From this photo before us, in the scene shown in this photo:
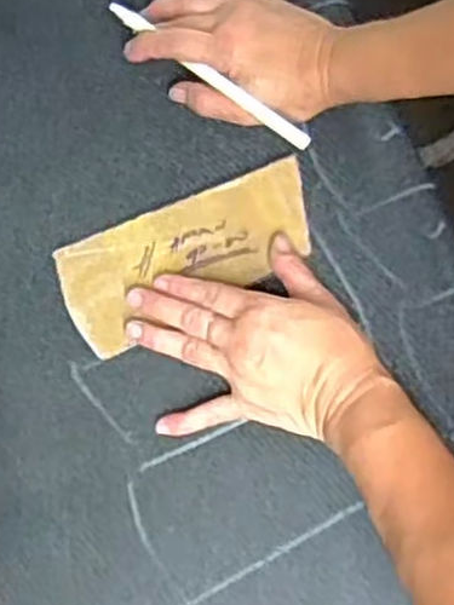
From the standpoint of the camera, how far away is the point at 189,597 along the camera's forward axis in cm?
47.8

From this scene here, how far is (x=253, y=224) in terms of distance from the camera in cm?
52.7

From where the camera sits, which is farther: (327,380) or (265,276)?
(265,276)

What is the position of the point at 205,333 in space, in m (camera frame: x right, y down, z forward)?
(-0.013, 0.018, 0.493)

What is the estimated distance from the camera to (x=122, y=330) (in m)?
0.513

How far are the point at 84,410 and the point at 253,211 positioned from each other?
161 mm

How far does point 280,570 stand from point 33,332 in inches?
7.98

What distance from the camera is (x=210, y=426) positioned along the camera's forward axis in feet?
1.616

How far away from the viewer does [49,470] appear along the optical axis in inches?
19.48

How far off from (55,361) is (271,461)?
143 millimetres

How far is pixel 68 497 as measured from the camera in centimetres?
49.1

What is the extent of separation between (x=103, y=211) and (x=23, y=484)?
17.3 centimetres

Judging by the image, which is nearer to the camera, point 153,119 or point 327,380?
point 327,380

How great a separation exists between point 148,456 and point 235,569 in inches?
3.19

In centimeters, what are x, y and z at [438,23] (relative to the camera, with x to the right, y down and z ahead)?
(11.5, -15.2, 45.1)

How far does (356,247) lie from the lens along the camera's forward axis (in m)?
0.521

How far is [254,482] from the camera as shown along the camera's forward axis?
492mm

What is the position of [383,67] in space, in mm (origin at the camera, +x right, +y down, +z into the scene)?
(89, -135, 475)

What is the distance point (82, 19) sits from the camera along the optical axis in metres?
0.559

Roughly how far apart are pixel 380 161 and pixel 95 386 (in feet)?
0.757

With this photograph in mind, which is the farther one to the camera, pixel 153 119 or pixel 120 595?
pixel 153 119
